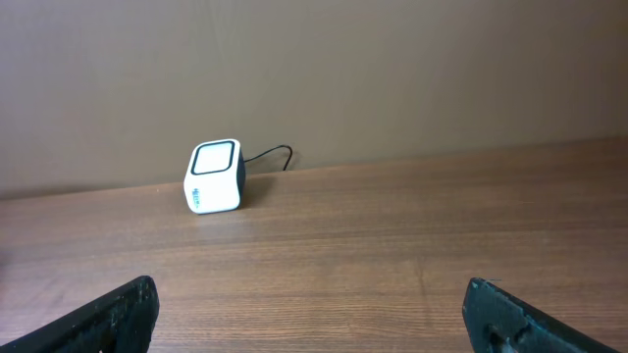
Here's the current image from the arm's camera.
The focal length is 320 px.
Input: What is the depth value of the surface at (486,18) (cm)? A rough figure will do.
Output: Maybe 51 centimetres.
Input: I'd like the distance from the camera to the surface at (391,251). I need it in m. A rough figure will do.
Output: Maybe 0.38 metres.
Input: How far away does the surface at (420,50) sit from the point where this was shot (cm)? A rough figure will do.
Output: Estimated at 54 centimetres.
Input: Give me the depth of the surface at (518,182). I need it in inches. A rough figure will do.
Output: Maybe 19 inches.
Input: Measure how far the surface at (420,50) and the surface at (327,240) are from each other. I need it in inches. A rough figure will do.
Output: The distance is about 14 inches.
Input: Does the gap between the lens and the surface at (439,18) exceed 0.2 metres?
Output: yep
